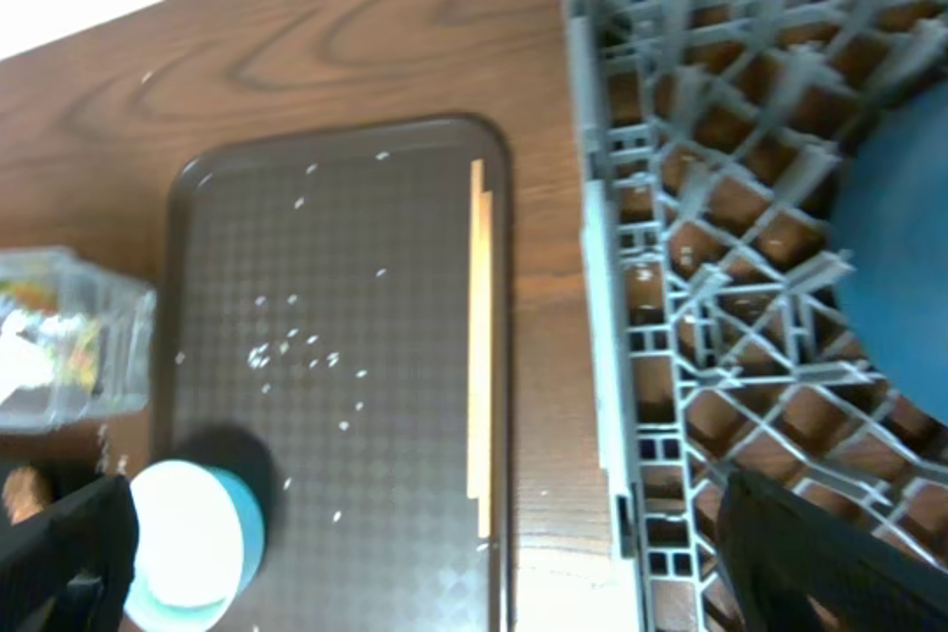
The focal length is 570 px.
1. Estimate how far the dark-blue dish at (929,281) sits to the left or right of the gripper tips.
217 millimetres right.
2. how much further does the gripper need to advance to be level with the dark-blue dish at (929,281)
Approximately 161 millimetres.
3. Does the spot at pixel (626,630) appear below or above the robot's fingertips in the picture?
Below.
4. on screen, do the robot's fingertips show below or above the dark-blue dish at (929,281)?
Below.
